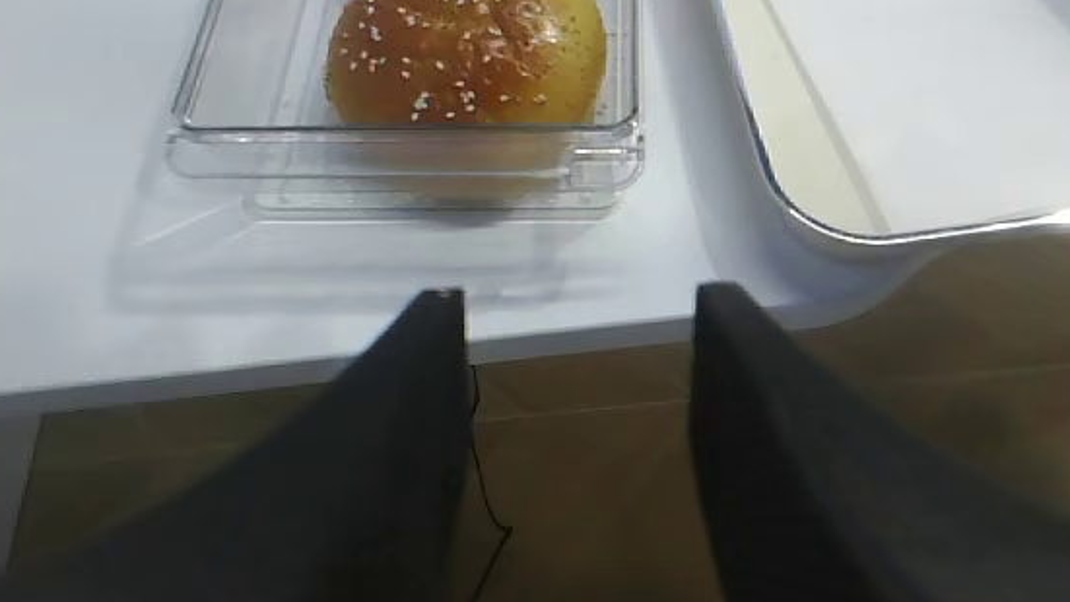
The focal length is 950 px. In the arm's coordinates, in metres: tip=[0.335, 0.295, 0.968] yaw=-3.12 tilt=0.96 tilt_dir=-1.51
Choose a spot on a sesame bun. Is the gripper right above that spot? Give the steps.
Sesame bun: at (463, 32)
Spot straight below the gripper: (599, 598)
Offset right in the picture: about -0.038 m
Offset up in the picture: about 0.154 m
Picture right, in the arm's axes = (cos(yaw), sin(yaw)) = (cos(-3.12), sin(-3.12)) = (-1.000, -0.022)
Picture up, in the arm's axes = (-sin(yaw), cos(yaw)) = (0.022, -1.000)
Move = offset right * picture right + offset up * picture up = -0.038 * (-1.000, -0.022) + 0.154 * (0.022, -1.000) = (0.041, -0.153) m
Target = tip + move = (0.335, 0.295) + (0.041, -0.153) = (0.376, 0.142) m
Distance to move = sqrt(0.041^2 + (-0.153)^2) = 0.158 m
Lined up (within 0.02 m)? 0.158 >= 0.02, so no
